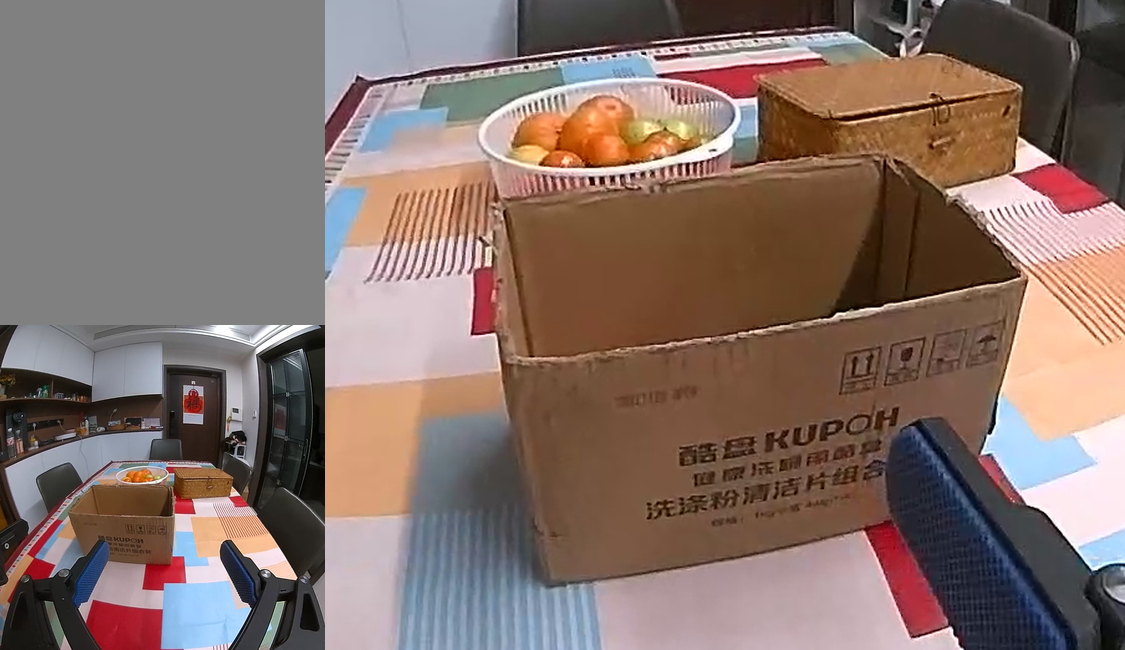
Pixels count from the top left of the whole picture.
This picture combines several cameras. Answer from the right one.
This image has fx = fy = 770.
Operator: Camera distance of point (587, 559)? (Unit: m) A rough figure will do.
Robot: 0.36 m
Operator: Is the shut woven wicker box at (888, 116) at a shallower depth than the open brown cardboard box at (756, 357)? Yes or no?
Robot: No
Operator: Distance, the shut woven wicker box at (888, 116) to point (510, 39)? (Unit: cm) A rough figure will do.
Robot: 156 cm
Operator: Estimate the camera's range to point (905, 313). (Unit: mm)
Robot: 312 mm
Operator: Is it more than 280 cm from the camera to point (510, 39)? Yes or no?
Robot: No
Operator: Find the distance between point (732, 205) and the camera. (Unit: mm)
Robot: 426 mm
